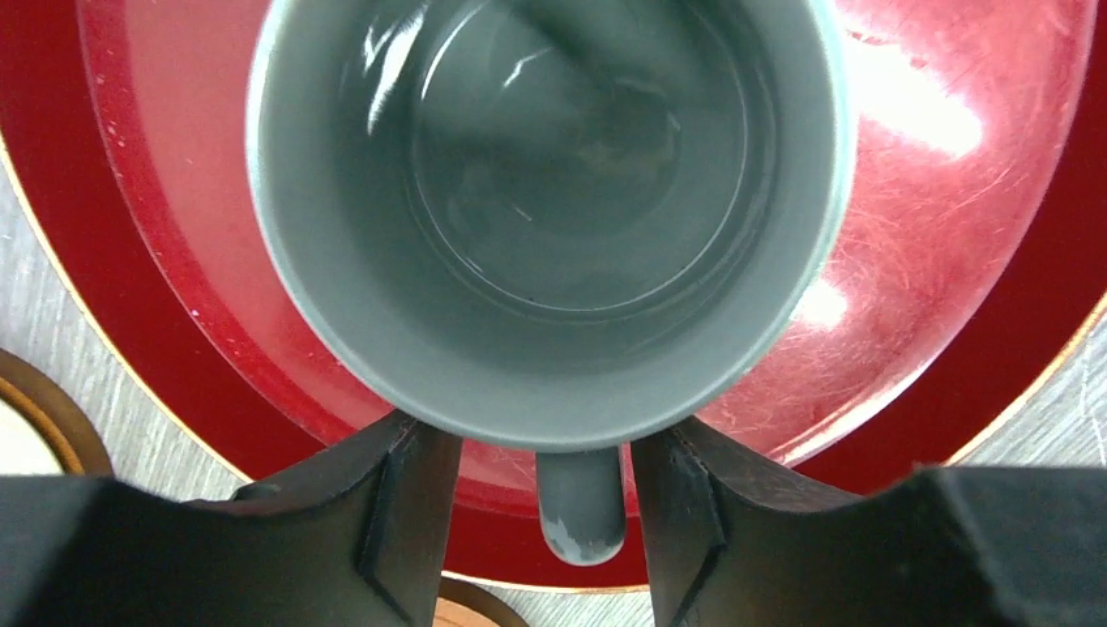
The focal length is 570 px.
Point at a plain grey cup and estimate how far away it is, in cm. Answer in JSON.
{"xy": [551, 170], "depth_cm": 14.2}
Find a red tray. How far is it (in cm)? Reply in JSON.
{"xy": [966, 71], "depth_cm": 14.5}
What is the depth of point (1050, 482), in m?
0.034
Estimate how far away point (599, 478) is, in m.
0.110
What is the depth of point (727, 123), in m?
0.120
